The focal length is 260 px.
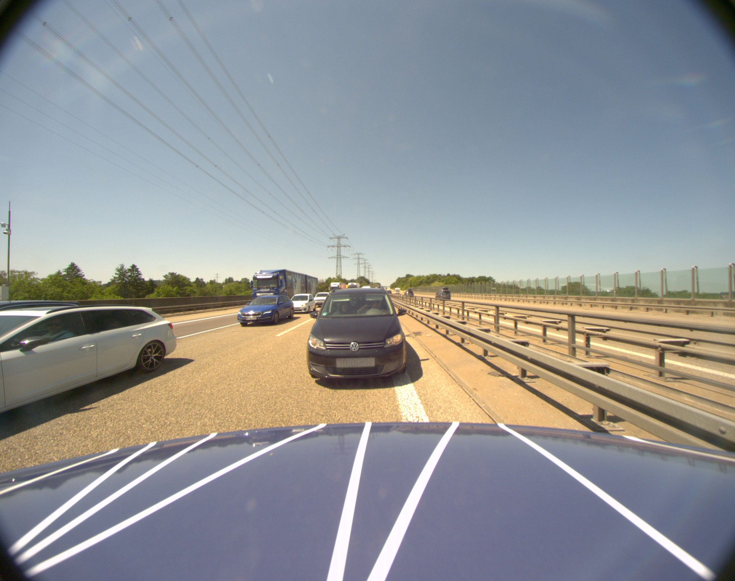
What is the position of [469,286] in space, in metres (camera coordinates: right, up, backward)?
(24.63, 1.64, -63.08)

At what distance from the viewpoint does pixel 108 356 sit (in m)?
4.43

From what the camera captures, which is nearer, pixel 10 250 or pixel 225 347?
pixel 225 347

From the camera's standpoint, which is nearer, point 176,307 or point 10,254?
point 10,254

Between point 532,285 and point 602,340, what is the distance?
1542 inches

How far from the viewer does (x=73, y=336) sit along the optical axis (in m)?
4.10

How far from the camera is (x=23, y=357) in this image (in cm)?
373

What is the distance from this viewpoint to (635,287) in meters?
23.2

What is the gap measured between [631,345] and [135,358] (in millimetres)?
9272

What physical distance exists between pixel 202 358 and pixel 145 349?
1873 millimetres

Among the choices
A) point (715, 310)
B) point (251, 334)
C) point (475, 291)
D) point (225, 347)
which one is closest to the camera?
point (225, 347)

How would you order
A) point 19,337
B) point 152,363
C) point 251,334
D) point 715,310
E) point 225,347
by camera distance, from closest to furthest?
1. point 19,337
2. point 152,363
3. point 225,347
4. point 251,334
5. point 715,310

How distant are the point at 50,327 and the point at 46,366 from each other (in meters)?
0.63

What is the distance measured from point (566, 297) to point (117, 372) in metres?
39.1

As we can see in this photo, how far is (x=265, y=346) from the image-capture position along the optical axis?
8.26 meters

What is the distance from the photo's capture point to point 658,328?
1224cm

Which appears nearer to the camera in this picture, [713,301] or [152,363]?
[152,363]

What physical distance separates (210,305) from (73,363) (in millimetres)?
23815

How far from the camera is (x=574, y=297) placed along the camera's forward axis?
30145mm

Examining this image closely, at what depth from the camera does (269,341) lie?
8971 mm

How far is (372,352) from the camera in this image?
12.4ft

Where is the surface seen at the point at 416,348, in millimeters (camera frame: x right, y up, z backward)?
(1350, -1551, -7319)

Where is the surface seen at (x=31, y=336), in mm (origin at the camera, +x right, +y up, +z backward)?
(-4700, -603, -3591)
